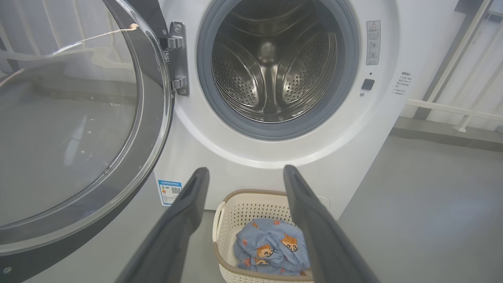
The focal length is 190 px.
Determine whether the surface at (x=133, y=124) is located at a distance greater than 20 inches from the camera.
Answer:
nope
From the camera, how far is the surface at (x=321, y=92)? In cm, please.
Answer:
Estimated at 42.7 centimetres.
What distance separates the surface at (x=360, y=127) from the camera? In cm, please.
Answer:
It's about 43.8 centimetres away.
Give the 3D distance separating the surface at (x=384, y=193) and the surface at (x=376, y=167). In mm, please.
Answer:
Best guess: 175 millimetres.
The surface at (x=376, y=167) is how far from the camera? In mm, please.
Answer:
About 916 millimetres.
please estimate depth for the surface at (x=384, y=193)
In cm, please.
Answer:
Roughly 77.2 centimetres from the viewpoint.
